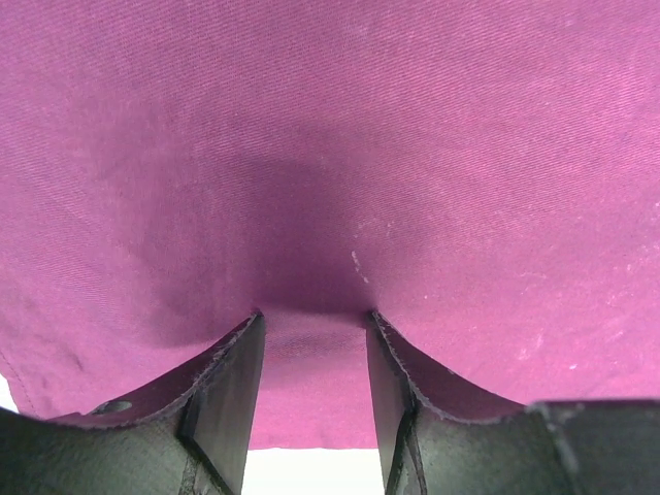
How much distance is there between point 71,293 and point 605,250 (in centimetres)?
17.7

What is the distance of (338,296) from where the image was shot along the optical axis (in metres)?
0.138

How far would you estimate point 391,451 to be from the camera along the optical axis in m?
0.089

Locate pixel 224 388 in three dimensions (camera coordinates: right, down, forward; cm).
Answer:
(-2.6, 3.1, 9.1)

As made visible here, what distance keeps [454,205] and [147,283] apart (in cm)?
10.1

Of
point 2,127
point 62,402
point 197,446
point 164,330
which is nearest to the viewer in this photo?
point 197,446

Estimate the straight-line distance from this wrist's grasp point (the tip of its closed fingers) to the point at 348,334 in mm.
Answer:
14

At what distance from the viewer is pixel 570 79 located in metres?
0.097

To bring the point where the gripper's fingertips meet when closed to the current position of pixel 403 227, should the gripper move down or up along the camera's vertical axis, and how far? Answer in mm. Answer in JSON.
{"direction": "up", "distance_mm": 31}

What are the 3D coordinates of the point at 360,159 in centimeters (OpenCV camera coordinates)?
(0.6, -2.4, 10.7)

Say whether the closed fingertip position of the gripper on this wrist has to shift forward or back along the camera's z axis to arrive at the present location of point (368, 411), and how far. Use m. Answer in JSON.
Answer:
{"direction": "forward", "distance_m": 0.037}

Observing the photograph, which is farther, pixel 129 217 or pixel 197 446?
pixel 129 217

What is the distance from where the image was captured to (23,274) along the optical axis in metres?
0.127

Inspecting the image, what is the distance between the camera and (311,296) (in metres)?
0.138

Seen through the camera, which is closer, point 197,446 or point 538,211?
point 197,446

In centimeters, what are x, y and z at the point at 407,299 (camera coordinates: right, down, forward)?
(2.5, 1.7, 14.1)

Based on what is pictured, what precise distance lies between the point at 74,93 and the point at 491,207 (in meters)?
0.113

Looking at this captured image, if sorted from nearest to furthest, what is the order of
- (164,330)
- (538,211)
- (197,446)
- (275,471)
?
(197,446) < (538,211) < (164,330) < (275,471)

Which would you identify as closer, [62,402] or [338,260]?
[338,260]

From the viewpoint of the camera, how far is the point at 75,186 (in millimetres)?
109

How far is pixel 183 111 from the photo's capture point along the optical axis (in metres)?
0.098

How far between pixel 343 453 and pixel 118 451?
0.621 feet

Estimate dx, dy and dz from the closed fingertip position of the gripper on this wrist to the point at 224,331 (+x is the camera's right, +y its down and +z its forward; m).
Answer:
(-0.033, 0.005, 0.000)

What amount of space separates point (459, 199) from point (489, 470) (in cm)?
8.4

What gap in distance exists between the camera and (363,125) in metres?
0.102

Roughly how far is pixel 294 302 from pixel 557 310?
0.097 m

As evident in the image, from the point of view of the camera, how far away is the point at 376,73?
0.094m
